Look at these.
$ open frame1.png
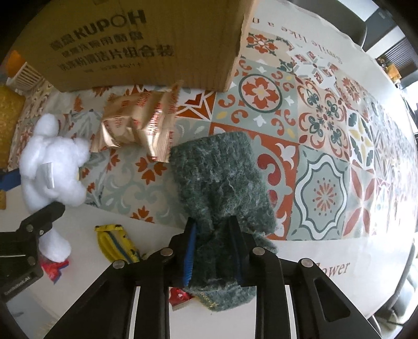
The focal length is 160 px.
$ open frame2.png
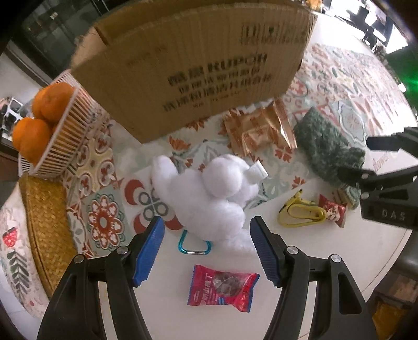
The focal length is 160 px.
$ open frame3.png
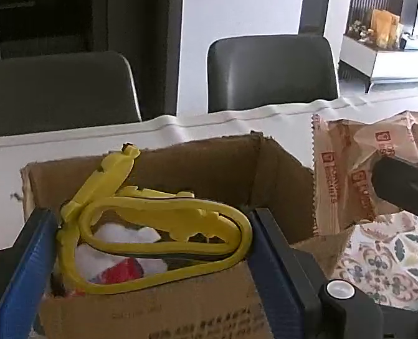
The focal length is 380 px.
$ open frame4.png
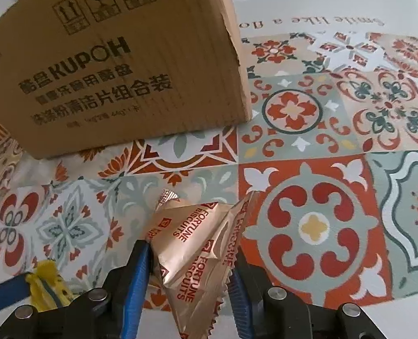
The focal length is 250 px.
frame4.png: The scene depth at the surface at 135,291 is 0.08 meters.
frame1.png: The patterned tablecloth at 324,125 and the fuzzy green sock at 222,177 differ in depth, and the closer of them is the fuzzy green sock.
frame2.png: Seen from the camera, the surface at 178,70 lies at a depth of 0.11 meters.
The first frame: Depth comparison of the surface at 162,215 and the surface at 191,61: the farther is the surface at 162,215.
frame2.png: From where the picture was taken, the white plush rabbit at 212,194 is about 0.14 meters away.
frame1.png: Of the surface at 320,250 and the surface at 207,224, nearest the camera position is the surface at 207,224.
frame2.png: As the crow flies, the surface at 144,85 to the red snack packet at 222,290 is 0.22 meters.
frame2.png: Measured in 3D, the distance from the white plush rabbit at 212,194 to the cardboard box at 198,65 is 0.12 meters.
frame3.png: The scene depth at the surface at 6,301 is 0.07 meters.
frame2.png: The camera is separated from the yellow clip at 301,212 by 0.17 meters.
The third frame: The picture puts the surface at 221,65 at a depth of 0.77 meters.
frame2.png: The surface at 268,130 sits 0.17 meters from the camera.
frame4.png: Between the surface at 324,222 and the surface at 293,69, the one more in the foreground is the surface at 324,222.
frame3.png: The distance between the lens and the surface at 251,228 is 0.11 meters.
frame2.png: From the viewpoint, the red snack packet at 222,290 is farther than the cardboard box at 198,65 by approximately 0.03 meters.
